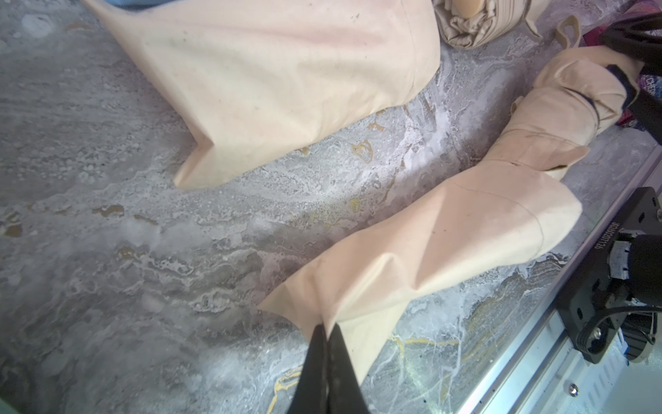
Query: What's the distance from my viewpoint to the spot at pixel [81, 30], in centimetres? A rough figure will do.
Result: 11 cm.
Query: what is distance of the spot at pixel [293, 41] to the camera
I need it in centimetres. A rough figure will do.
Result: 10 cm.
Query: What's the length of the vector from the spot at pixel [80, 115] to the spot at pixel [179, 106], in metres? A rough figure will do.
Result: 0.07 m.
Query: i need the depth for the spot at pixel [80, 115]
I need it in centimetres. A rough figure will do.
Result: 11 cm.
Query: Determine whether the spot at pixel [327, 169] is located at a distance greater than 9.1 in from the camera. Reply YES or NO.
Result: NO.
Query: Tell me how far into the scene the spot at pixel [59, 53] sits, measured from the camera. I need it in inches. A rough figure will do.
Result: 4 in.
